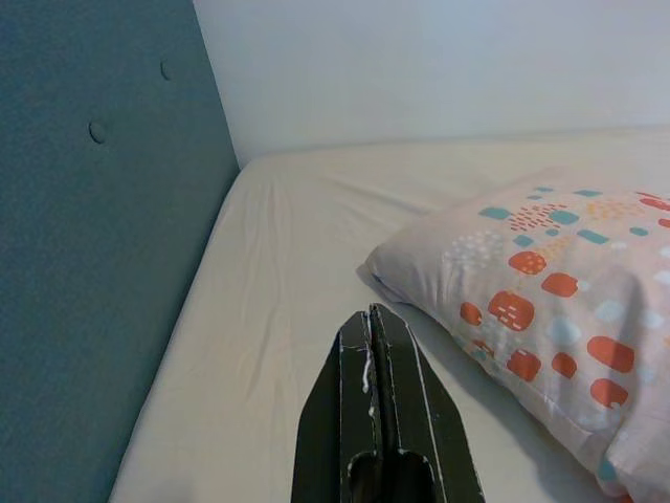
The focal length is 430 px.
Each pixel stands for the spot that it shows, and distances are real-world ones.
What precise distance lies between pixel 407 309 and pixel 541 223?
0.195 meters

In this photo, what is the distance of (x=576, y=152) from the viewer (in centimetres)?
89.0

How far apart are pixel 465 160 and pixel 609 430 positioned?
639mm

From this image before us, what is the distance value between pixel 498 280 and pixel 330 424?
420 millimetres

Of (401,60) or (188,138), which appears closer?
(188,138)

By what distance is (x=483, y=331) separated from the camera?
44.4 cm

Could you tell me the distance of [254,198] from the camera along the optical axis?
822 millimetres

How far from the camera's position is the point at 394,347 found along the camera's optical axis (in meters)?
0.088

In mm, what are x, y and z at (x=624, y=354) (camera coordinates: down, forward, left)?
(87, 355, -240)

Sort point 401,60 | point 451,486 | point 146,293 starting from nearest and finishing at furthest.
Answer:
point 451,486 → point 146,293 → point 401,60

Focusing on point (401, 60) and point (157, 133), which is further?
point (401, 60)

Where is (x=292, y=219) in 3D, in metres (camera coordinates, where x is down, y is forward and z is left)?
(-0.055, 0.768, 0.078)

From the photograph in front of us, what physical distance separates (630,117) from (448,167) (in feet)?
1.472

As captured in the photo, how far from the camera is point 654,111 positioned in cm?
93.7

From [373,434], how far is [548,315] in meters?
0.390

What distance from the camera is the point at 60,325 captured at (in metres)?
0.374

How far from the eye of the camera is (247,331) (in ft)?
1.840

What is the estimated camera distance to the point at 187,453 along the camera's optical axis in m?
0.432

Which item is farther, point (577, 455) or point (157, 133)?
point (157, 133)

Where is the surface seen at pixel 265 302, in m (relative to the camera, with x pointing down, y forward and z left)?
(0.072, 0.604, 0.099)

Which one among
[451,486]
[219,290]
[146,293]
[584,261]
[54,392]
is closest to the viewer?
[451,486]

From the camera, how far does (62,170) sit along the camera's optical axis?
39.4 cm

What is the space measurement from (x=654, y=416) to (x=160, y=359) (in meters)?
0.514
